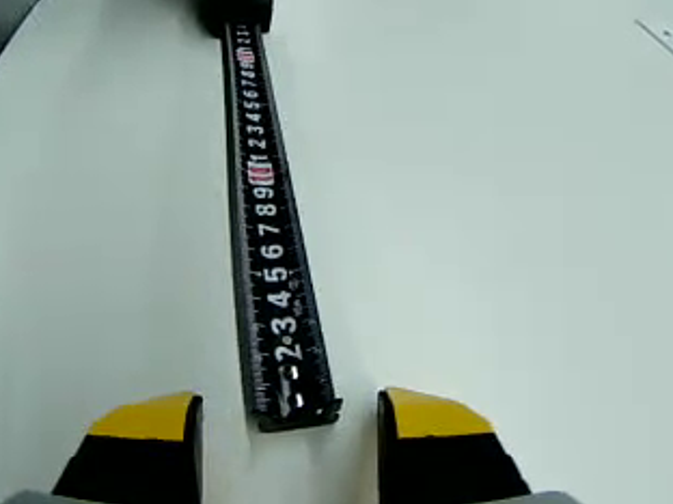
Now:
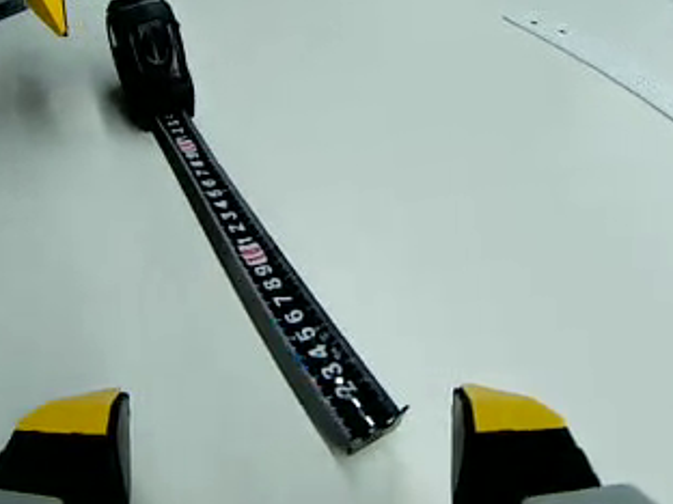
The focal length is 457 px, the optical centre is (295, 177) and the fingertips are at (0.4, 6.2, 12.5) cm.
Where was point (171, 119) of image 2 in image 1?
[242, 29]
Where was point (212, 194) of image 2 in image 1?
[248, 106]
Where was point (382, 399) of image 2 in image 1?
[323, 380]
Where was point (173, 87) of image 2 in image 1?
out of view
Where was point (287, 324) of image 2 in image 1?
[260, 257]
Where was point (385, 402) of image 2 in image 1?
[324, 385]
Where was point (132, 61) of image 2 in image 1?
out of view
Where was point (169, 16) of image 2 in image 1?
out of view
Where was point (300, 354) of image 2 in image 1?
[257, 294]
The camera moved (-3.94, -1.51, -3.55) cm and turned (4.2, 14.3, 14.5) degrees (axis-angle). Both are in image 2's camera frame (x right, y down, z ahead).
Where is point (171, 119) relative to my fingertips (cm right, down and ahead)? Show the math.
Match in image 1: (242, 29)
Lens distortion: small
With the camera's turn undone = (242, 29) rotated by (-4.2, -14.3, -14.5) degrees = (90, 89)
Disparity in x = 90 − 171 = -81 px
Pixels from centre = 90 − 295 = -205 px
Depth = (focal length × move right − pixels from centre × move ahead) / disparity = (457 × (-3.94) − (-205) × (-3.55)) / (-81) = (-1800.58 − 727.75) / (-81) = -2528.33 / (-81) = 31.2 cm
Right of the camera ≈ -8.7 cm
Down from the camera ≈ -4.1 cm
From the fingertips = (right, down, depth) − fingertips = (-8.7, -4.1, 31.2) − (0.4, 6.2, 12.5) = (-9.1, -10.3, 18.7) cm
Between the fingers? no
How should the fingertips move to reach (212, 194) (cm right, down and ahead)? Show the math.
Match in image 1: (248, 106)
Lens distortion: small
With the camera's turn undone = (248, 106) rotated by (-4.2, -14.3, -14.5) degrees = (116, 166)
Disparity in x = 116 − 212 = -96 px
Pixels from centre = 116 − 295 = -179 px
Depth = (focal length × move right − pixels from centre × move ahead) / disparity = (457 × (-3.94) − (-179) × (-3.55)) / (-96) = (-1800.58 − 635.45) / (-96) = -2436.03 / (-96) = 25.4 cm
Right of the camera = (x − centre x) × depth / focal length = (212 − 295) × 25.4 / 457 = -4.6 cm
Down from the camera = (y − centre y) × depth / focal length = (194 − 177) × 25.4 / 457 = 0.9 cm
From the fingertips = (right, down, depth) − fingertips = (-4.6, 0.9, 25.4) − (0.4, 6.2, 12.5) = (-5.0, -5.3, 12.9) cm
Between the fingers? no
